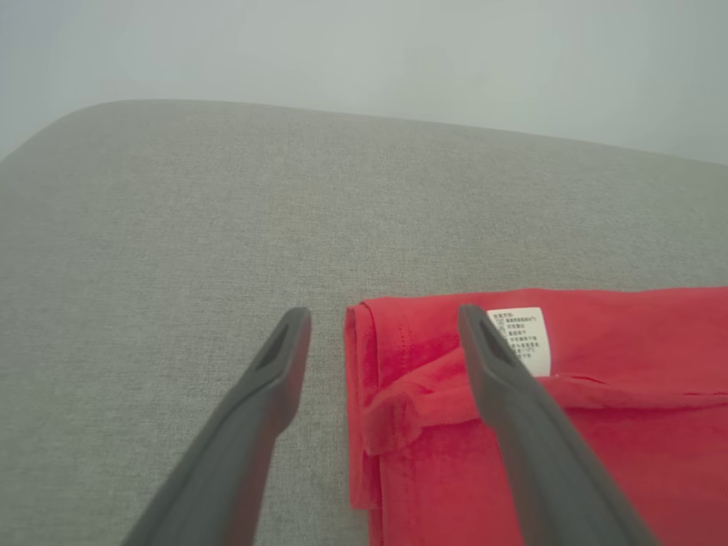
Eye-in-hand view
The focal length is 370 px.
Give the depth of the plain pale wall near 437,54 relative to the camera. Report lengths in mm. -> 548
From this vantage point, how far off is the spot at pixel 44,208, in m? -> 0.267
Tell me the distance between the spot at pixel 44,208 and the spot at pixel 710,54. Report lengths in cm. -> 84.9
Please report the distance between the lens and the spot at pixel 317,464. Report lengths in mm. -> 164
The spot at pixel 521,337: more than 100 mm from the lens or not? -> Yep.
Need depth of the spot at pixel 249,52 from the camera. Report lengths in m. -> 0.561
